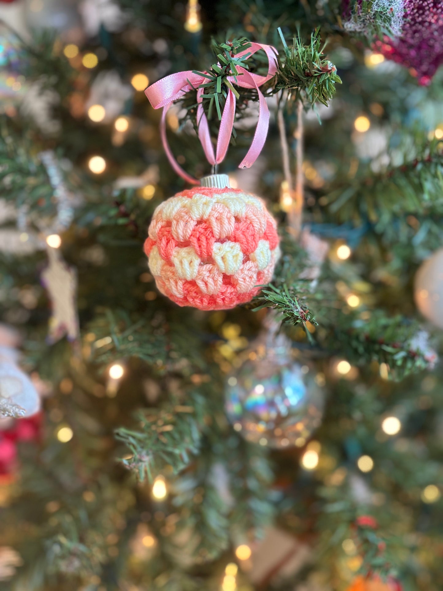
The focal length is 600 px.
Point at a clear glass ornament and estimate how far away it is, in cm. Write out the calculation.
Position in the image: (274, 395)
Endpoints: (264, 332), (283, 447)
Apparent size = √((283 - 264)² + (447 - 332)²) = 117 px
Physical size ≈ 7.9 cm
Distance from the camera = focal length · physical size / apparent size = 600 · 7.9 / 117 = 40.5 cm
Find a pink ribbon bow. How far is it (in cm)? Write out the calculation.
Position in the image: (226, 124)
Endpoints: (160, 130), (276, 70)
Apparent size = √((276 - 160)² + (130 - 70)²) = 131 px
Physical size ≈ 6.7 cm
Distance from the camera = focal length · physical size / apparent size = 600 · 6.7 / 131 = 30.7 cm
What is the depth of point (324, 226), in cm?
44.8
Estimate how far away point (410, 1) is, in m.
0.305
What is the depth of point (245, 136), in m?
0.385
